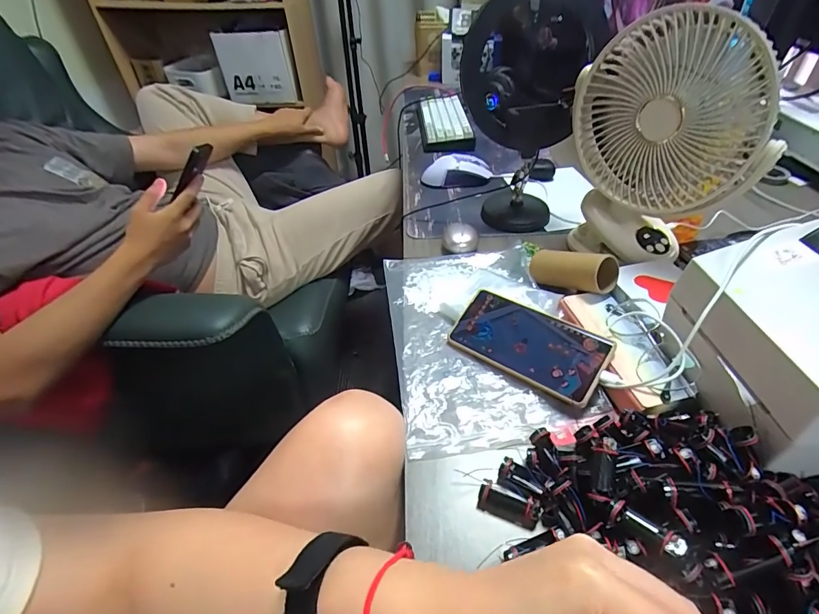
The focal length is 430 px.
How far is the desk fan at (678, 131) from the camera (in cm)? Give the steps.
Edge pixels: (673, 4), (673, 259)
Actual size ≈ 29.6 cm
Size in the image = 259 - 4 = 255 px
Distance from the camera = focal length × actual size / size in the image = 430 × 29.6 / 255 = 49.9 cm
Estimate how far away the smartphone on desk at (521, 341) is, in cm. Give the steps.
Edge pixels: (464, 310), (599, 380)
Actual size ≈ 15.8 cm
Size in the image = √((599 - 464)² + (380 - 310)²) = 152 px
Distance from the camera = focal length × actual size / size in the image = 430 × 15.8 / 152 = 44.7 cm
